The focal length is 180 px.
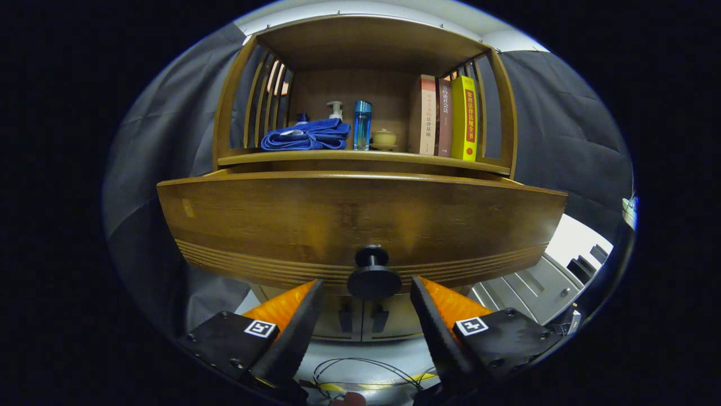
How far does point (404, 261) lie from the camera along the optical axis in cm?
17.7

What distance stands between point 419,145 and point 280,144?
0.335m

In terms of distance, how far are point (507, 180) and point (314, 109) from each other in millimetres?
607

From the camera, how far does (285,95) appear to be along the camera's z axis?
456 mm

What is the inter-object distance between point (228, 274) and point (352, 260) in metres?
0.181

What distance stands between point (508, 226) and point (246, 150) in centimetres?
50.2

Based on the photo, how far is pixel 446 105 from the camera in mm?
382

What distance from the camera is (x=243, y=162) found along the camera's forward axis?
10.01 inches

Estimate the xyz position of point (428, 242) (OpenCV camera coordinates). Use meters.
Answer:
(0.061, 0.035, 0.170)

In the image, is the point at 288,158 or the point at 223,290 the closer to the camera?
the point at 288,158

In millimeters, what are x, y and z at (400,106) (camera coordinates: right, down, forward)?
(117, -409, 535)

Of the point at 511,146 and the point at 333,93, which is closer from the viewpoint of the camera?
the point at 511,146

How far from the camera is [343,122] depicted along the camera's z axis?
54.7 cm

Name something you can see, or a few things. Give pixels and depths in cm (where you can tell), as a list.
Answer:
- pump bottle (335,110): 50.2 cm
- small lidded cup (384,138): 49.9 cm
- countertop (360,159)
- blue bottle (362,124): 50.2 cm
- folded blue towel (307,137): 33.6 cm

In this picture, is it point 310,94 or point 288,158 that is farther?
point 310,94

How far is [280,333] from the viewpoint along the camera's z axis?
0.065 metres

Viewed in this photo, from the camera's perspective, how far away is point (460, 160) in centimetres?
26.6

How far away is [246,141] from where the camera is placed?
328 millimetres
